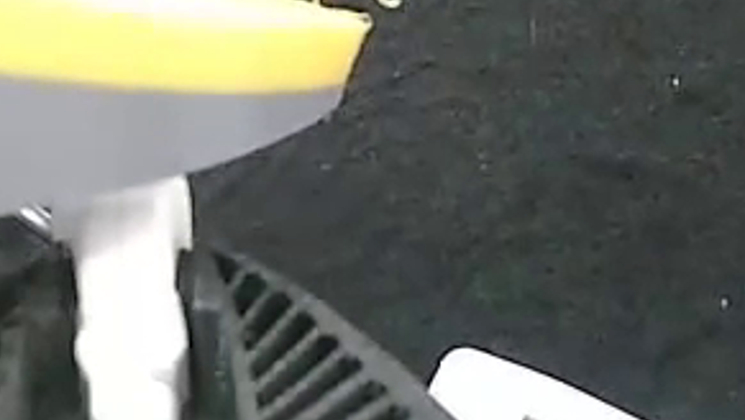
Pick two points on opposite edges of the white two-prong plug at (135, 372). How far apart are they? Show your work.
True size ≈ 1.1 cm
Edges: (80, 372), (188, 372)
Size in the image = 188 - 80 = 108 px
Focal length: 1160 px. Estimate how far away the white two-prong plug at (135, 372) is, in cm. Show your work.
Distance = focal length * true size / size in the image = 1160 * 1.1 / 108 = 11.8 cm
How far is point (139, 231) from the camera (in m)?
0.126
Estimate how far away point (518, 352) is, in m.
0.206
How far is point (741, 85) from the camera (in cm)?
23.1
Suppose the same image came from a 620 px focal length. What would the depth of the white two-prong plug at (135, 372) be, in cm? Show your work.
Distance = focal length * true size / size in the image = 620 * 1.1 / 108 = 6.3 cm
